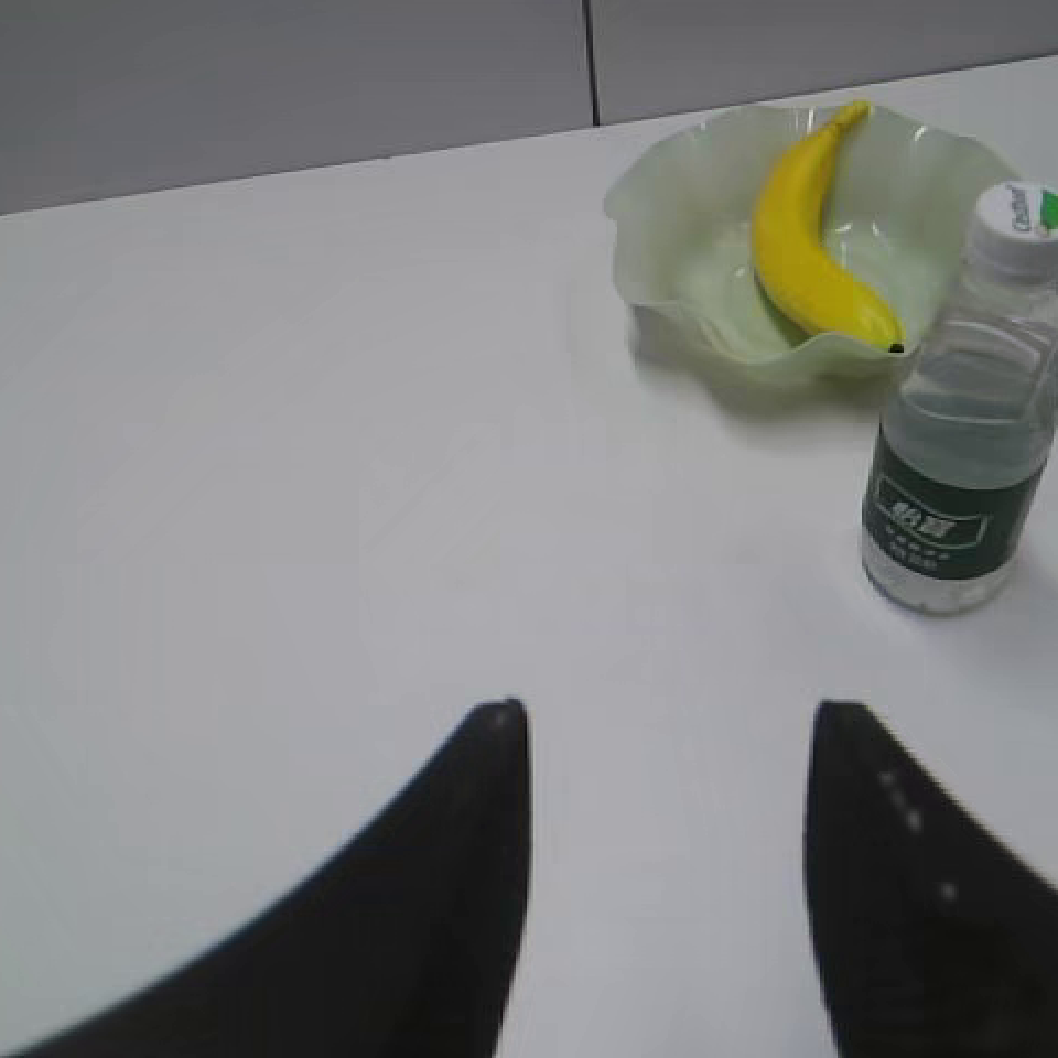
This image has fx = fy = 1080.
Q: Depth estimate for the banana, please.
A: The camera is 54.9 centimeters from the banana.
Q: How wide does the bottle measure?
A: Probably around 4.9 centimeters.
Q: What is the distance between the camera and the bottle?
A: Somewhere near 33.5 centimeters.
